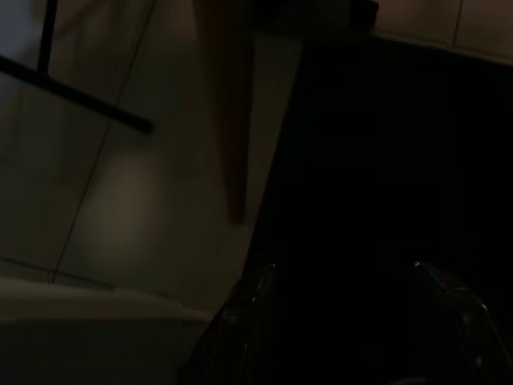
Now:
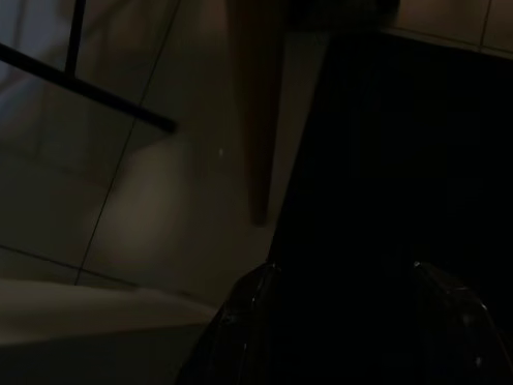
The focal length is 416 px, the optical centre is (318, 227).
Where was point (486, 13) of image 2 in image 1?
[457, 14]
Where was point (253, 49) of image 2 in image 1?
[222, 37]
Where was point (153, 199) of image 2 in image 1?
[130, 199]
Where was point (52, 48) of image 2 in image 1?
[25, 48]
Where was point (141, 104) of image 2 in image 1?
[117, 104]
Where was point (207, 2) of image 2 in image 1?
[183, 4]
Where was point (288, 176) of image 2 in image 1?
[266, 174]
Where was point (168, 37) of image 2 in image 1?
[143, 38]
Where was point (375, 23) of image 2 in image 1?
[350, 23]
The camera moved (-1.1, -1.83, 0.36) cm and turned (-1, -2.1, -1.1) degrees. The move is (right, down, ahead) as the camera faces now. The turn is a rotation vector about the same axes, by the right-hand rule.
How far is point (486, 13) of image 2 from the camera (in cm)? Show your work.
Match in image 1: (457, 14)
Lens distortion: small
With the camera's turn undone = (457, 14) rotated by (1, 2.1, 1.1) degrees = (480, 5)
Parallax in y = 5 − 13 = -8 px, too small to triangulate
Depth ≈ 83.4 cm
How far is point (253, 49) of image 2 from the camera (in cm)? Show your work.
Match in image 1: (222, 37)
Lens distortion: small
With the camera's turn undone = (222, 37) rotated by (1, 2.1, 1.1) degrees = (241, 28)
Parallax in y = 28 − 49 = -21 px
Pixels from centre = 28 − 227 = -199 px
Depth = (focal length × move down − pixels from centre × move ahead) ÷ parallax = (416 × (-1.83) − (-199) × 0.36) ÷ (-21) = (-761.28 − (-71.64)) ÷ (-21) = -689.64 ÷ (-21) = 32.8 cm
